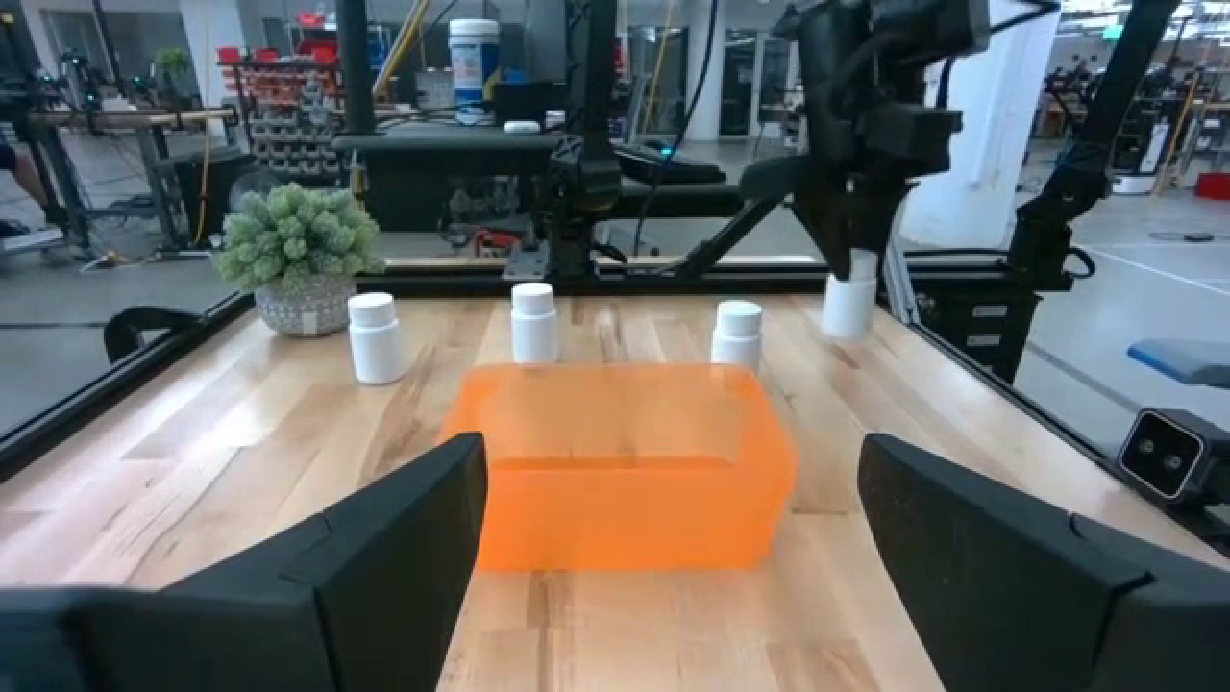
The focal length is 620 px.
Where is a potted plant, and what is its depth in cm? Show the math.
Pixel: (300, 231)
Endpoints: (256, 297), (354, 203)
Size in pixels = sqrt((354 - 256)^2 + (297 - 203)^2) = 136 px
Physical size ≈ 13.8 cm
Depth = focal length * physical size / size in pixels = 620 * 13.8 / 136 = 62.9 cm
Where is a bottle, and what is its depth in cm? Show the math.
Pixel: (377, 348)
Endpoints: (370, 292), (383, 384)
Size in pixels = sqrt((383 - 370)^2 + (384 - 292)^2) = 93 px
Physical size ≈ 8.2 cm
Depth = focal length * physical size / size in pixels = 620 * 8.2 / 93 = 54.7 cm
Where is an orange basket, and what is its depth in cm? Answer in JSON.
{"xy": [677, 496], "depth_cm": 32.7}
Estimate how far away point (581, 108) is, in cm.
65.7
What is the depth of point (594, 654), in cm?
30.1
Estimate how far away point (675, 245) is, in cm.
83.4
